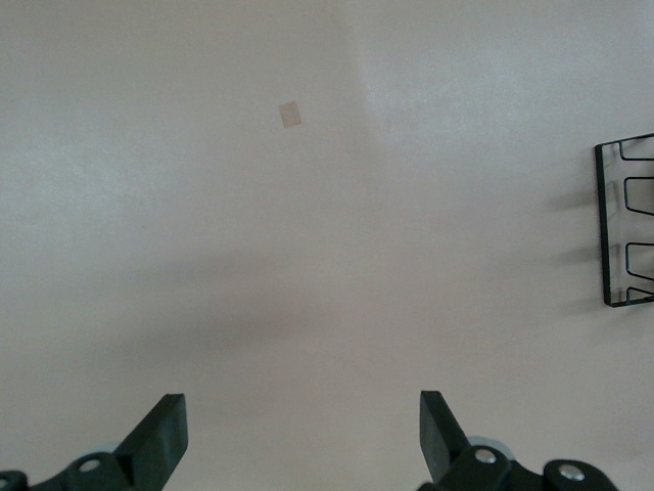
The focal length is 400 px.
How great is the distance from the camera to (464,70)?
504 millimetres

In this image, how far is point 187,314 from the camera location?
1.861ft

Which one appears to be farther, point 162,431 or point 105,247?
point 105,247

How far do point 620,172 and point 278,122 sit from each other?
46.1 cm

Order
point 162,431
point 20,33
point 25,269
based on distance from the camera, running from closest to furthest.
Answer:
point 162,431 → point 20,33 → point 25,269

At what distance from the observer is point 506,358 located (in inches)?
22.62

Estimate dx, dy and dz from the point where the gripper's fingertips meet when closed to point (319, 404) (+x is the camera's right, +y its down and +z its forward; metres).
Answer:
(-0.006, 0.169, 0.426)

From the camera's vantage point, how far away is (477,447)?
0.112 metres

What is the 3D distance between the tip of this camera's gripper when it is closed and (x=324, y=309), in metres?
0.400

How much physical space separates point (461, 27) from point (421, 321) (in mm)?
391

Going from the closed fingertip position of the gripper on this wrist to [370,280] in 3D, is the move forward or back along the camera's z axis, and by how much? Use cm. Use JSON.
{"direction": "forward", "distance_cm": 39.1}

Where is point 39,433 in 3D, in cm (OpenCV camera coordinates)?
(-44.7, 28.1, 60.3)

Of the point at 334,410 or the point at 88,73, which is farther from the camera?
the point at 334,410

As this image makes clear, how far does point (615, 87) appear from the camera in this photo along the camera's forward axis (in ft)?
1.659

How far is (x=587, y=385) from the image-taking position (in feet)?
1.907

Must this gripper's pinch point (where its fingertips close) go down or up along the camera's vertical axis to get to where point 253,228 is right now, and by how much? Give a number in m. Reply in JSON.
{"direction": "up", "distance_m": 0.091}

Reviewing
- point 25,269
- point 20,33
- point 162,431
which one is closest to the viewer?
point 162,431

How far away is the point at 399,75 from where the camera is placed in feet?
1.659

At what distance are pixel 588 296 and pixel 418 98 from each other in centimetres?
36.5

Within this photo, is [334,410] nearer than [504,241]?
No

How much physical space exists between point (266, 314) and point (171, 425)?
0.432 meters

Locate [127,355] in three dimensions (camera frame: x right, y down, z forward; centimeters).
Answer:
(-29.9, 15.5, 58.0)

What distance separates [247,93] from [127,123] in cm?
16.5

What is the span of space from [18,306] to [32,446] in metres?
0.226

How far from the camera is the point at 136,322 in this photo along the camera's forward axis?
1.871 feet

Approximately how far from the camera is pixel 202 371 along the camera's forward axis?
583mm

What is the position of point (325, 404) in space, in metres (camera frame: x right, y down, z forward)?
(-0.007, 0.231, 0.591)
